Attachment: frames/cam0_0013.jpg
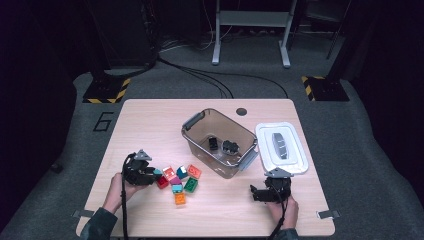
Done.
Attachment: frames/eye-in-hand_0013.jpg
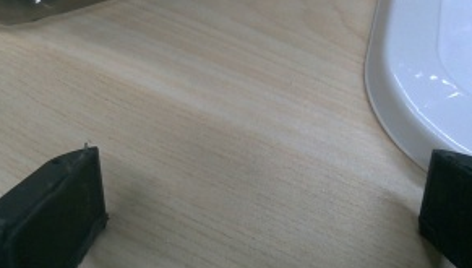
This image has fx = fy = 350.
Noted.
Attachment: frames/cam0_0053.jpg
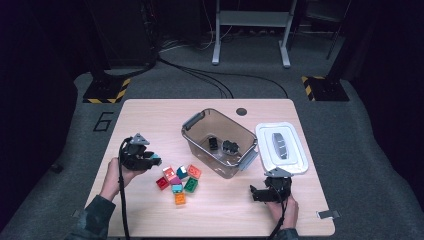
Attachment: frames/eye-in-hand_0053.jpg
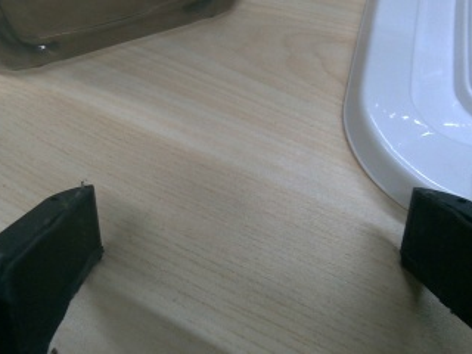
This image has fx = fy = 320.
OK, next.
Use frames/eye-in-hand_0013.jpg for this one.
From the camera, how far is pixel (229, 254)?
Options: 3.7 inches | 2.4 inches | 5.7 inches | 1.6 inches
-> 3.7 inches
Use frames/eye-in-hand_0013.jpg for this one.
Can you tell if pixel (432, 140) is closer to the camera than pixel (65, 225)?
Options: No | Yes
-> No
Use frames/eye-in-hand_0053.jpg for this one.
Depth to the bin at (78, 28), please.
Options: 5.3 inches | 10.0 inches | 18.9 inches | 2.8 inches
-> 5.3 inches
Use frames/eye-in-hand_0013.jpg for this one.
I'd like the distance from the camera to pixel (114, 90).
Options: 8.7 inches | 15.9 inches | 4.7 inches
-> 4.7 inches
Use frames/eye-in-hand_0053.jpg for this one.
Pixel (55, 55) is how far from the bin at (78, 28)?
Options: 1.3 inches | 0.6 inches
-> 0.6 inches
